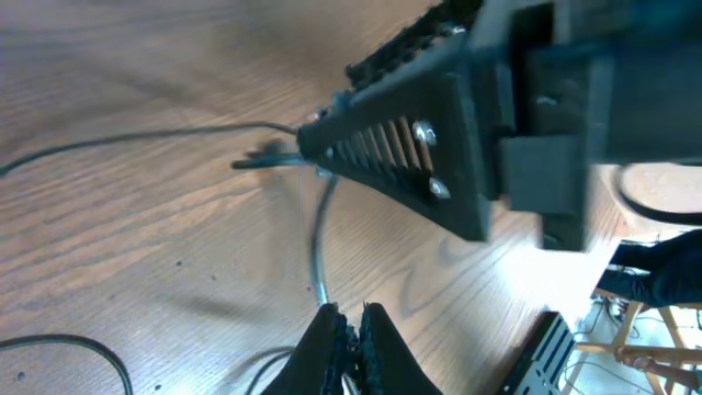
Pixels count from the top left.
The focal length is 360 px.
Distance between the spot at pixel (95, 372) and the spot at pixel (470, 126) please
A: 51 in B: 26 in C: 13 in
C
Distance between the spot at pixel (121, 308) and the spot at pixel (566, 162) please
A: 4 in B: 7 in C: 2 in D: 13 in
D
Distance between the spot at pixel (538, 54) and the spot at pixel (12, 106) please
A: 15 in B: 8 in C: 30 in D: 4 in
A
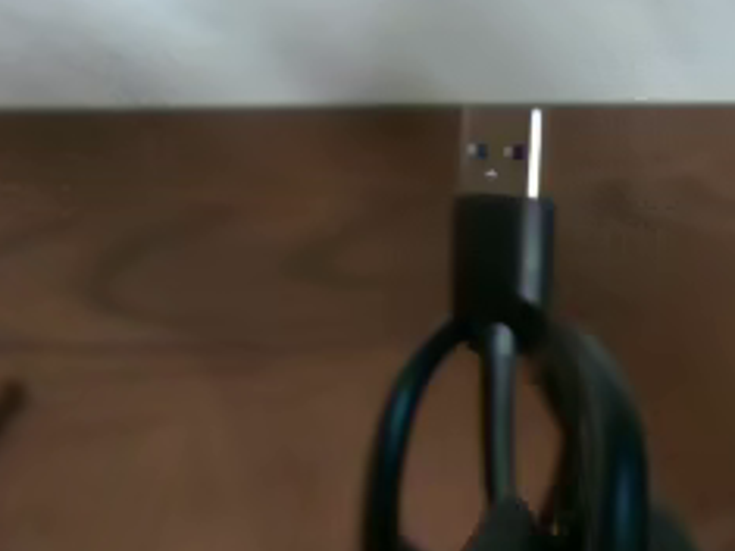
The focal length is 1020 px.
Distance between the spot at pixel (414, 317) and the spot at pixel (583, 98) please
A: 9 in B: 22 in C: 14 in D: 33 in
A
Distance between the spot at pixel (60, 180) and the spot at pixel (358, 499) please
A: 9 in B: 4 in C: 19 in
A
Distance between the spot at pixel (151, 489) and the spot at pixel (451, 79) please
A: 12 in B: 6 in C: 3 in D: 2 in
A
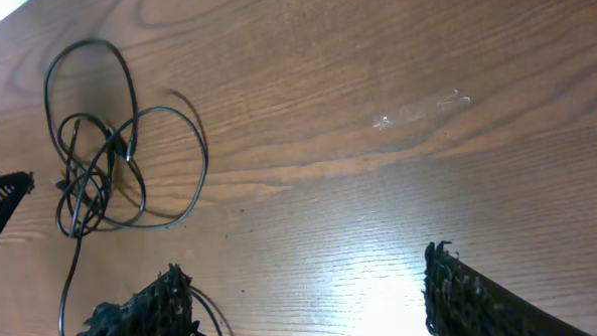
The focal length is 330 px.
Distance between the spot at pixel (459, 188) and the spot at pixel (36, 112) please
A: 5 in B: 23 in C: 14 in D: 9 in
B
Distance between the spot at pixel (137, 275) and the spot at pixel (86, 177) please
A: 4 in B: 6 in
B
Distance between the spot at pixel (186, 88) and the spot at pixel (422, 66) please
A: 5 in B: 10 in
B
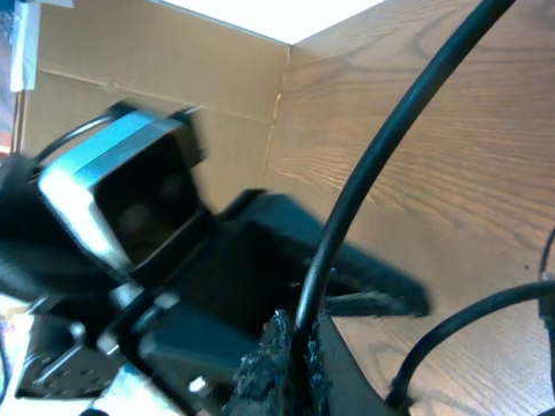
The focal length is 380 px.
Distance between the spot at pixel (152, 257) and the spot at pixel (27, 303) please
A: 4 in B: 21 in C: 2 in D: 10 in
A
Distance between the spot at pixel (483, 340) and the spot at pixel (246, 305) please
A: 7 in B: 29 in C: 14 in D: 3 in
C
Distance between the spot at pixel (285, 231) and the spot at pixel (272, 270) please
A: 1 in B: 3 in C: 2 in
A
